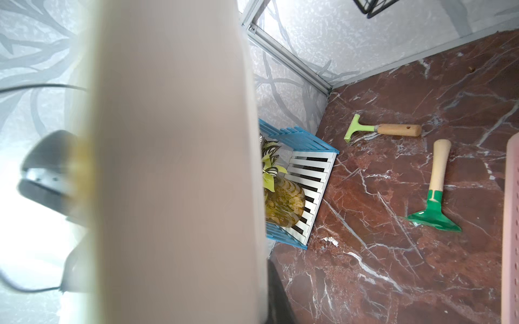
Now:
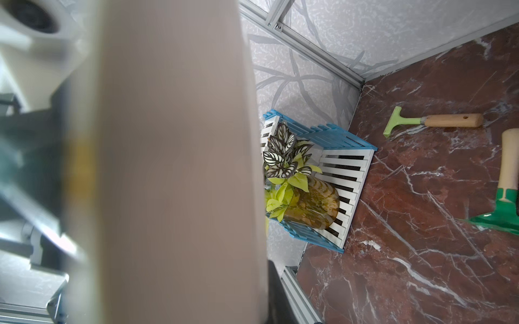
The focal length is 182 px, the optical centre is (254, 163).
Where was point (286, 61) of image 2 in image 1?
[259, 63]
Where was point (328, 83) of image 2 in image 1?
[299, 88]
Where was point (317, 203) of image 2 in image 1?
[285, 202]
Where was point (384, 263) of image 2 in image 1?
[340, 257]
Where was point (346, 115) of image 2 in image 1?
[314, 119]
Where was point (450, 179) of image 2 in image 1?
[395, 181]
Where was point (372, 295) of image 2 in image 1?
[329, 287]
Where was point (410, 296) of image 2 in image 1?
[360, 286]
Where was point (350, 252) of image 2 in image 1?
[313, 248]
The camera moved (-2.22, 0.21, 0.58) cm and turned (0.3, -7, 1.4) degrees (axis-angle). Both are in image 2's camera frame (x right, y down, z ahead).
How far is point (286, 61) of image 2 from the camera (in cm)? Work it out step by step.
Same point in image 1: (259, 63)
Lens distortion: small, but non-square pixels can throw off triangulation
Depth by eye ≈ 64.0 cm
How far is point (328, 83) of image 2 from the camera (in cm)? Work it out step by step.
Same point in image 1: (299, 88)
Lens distortion: small, but non-square pixels can throw off triangulation
Depth by eye ≈ 68.3 cm
